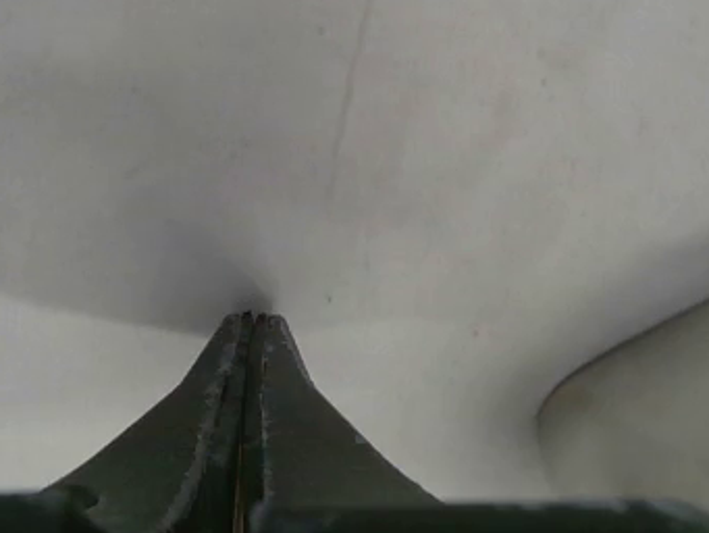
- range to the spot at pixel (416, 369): 16.8 cm.
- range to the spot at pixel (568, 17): 11.7 cm.
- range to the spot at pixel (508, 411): 18.0 cm.
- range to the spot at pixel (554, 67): 12.2 cm.
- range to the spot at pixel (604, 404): 16.2 cm.
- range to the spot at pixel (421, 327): 16.0 cm.
